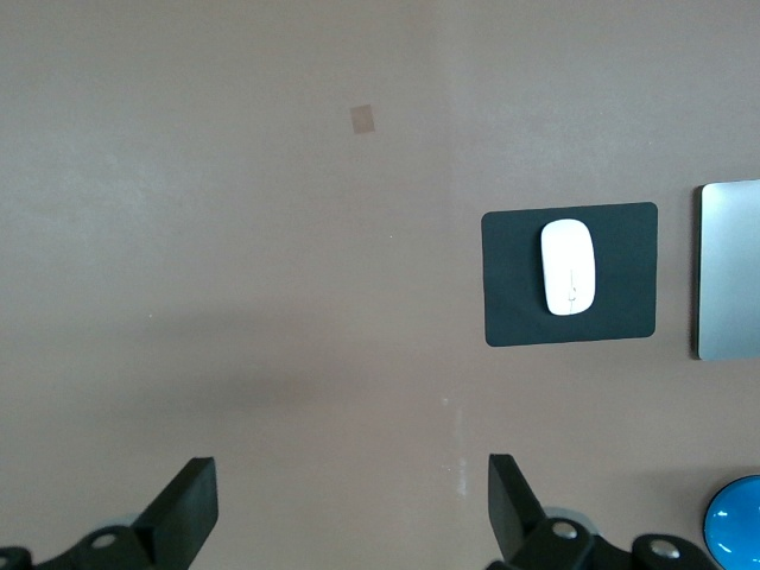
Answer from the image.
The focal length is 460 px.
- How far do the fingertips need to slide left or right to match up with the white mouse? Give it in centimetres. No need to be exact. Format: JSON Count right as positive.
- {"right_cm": 22}
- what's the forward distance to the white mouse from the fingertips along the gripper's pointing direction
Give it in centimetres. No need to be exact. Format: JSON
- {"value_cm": 37}
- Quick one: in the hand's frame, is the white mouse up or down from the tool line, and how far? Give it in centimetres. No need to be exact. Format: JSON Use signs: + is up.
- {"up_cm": 9}
